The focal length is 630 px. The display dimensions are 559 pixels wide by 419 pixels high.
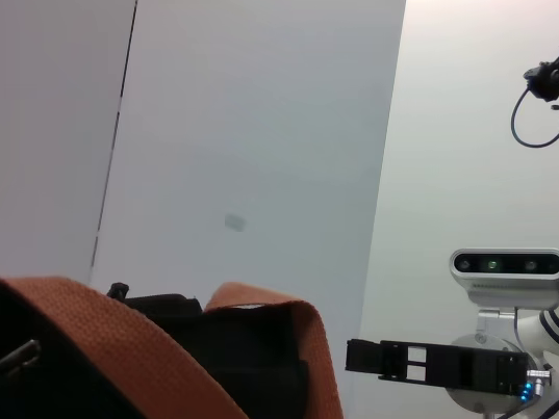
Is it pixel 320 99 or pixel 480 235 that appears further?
pixel 480 235

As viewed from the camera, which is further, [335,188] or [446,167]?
[446,167]

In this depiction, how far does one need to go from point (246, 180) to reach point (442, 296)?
99.8 cm

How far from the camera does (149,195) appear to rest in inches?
34.86

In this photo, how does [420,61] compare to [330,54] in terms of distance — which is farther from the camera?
[420,61]

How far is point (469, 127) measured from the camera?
1714 mm

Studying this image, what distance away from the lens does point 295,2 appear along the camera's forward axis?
0.88 meters

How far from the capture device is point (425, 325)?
170.2 centimetres

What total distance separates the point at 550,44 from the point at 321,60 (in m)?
1.05

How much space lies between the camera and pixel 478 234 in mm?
1686

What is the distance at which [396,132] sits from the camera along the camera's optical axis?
1760 millimetres

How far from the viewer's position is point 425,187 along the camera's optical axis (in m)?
1.73

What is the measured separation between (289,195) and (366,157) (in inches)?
4.54

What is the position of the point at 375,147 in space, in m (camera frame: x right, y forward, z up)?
(0.128, 0.848, 0.084)

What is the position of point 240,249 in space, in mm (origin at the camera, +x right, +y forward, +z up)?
(-53, 862, -54)

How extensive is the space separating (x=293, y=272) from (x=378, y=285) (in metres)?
0.93

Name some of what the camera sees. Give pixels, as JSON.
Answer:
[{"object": "bag", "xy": [219, 383]}, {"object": "handle", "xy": [146, 372]}]

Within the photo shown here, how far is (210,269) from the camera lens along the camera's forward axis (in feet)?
2.84
